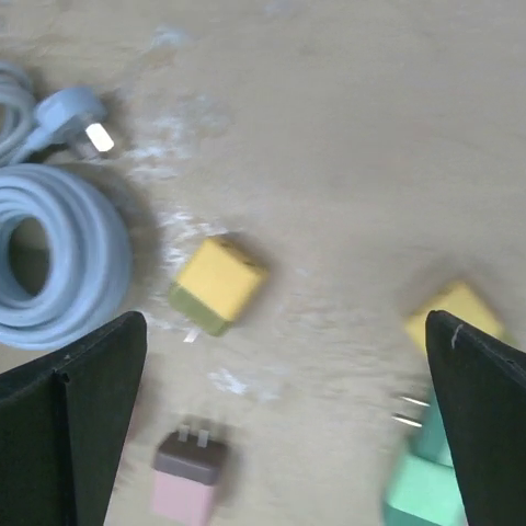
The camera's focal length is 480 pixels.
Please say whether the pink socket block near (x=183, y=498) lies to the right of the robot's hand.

No

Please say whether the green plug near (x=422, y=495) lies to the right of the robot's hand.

Yes

